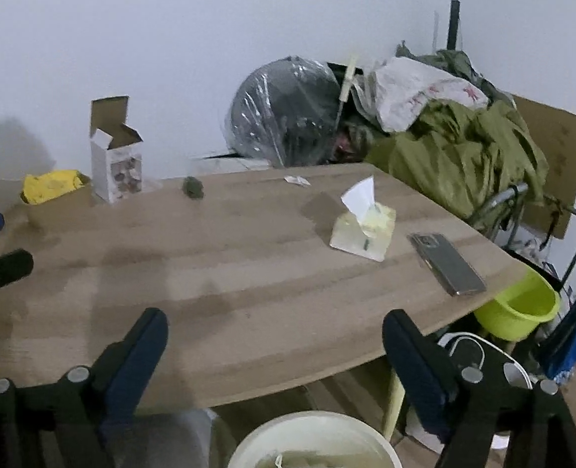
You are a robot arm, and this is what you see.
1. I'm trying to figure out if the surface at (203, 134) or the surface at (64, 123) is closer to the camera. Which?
the surface at (64, 123)
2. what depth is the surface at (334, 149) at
107.8 cm
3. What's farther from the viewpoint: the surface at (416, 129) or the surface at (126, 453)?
the surface at (416, 129)
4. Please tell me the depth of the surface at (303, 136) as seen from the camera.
90.0 cm
